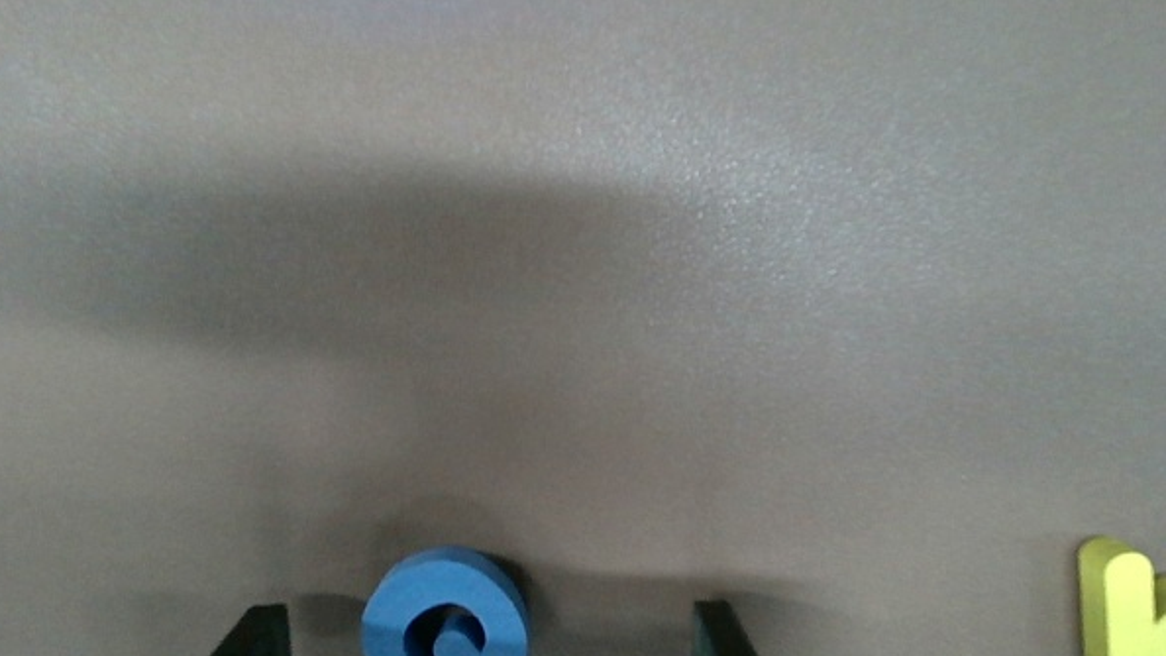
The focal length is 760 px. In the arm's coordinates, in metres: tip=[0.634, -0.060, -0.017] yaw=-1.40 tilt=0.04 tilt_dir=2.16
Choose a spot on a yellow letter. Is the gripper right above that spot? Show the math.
Yellow letter: at (1121, 625)
Going straight down, the gripper lands at: (492, 621)
Error right in the picture ~ 0.120 m
Error up in the picture ~ 0.010 m
Picture right, in the arm's axes = (cos(yaw), sin(yaw)) = (cos(-1.40), sin(-1.40)) = (0.170, -0.985)
Picture up, in the arm's axes = (-sin(yaw), cos(yaw)) = (0.985, 0.170)
Move = error right * picture right + error up * picture up = 0.120 * (0.170, -0.985) + 0.010 * (0.985, 0.170) = (0.030, -0.116) m
Goal = tip + move = (0.634, -0.060) + (0.030, -0.116) = (0.664, -0.176) m
Distance to move = sqrt(0.030**2 + (-0.116)**2) = 0.120 m
Lined up (within 0.02 m)? 0.120 >= 0.02, so no
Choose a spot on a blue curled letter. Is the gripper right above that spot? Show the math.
Blue curled letter: at (444, 629)
Going straight down, the gripper lands at: (492, 621)
Error right in the picture ~ -0.008 m
Error up in the picture ~ 0.008 m
Picture right, in the arm's axes = (cos(yaw), sin(yaw)) = (cos(-1.40), sin(-1.40)) = (0.170, -0.985)
Picture up, in the arm's axes = (-sin(yaw), cos(yaw)) = (0.985, 0.170)
Move = error right * picture right + error up * picture up = -0.008 * (0.170, -0.985) + 0.008 * (0.985, 0.170) = (0.007, 0.009) m
Goal = tip + move = (0.634, -0.060) + (0.007, 0.009) = (0.641, -0.051) m
Distance to move = sqrt(0.007**2 + 0.009**2) = 0.011 m
Lined up (within 0.02 m)? 0.011 < 0.02, so yes
